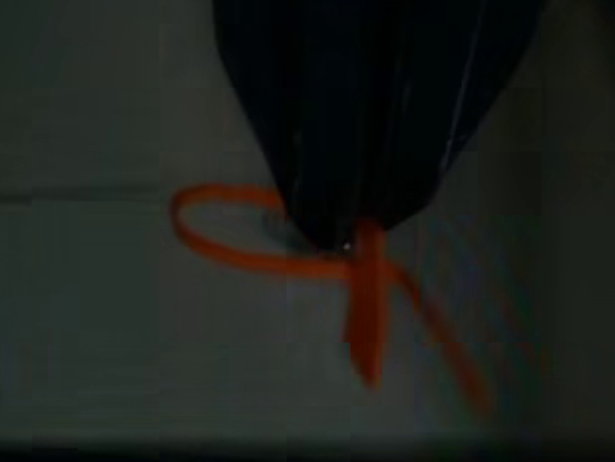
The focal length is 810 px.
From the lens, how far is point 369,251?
0.103m

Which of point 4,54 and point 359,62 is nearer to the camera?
point 359,62

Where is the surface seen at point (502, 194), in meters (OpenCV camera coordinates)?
(0.206, -0.038, 0.868)

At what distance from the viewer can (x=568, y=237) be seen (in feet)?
2.832

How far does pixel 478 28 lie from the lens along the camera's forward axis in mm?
73

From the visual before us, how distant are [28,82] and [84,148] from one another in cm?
9.2

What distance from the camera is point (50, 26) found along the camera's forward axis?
2.878 feet

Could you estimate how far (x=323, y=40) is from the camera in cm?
7.7

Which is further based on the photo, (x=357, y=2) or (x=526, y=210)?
(x=526, y=210)

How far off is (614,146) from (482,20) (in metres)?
0.881

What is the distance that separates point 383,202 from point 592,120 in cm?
86.5

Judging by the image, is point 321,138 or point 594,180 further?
point 594,180

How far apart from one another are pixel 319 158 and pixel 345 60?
0.010 metres

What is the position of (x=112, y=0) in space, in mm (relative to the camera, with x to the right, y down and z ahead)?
(-209, -244, 881)

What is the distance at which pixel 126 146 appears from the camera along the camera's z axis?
0.867 meters

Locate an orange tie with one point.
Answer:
(369,307)

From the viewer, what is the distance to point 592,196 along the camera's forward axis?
87.6cm

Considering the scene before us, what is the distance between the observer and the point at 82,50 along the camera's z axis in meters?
0.876
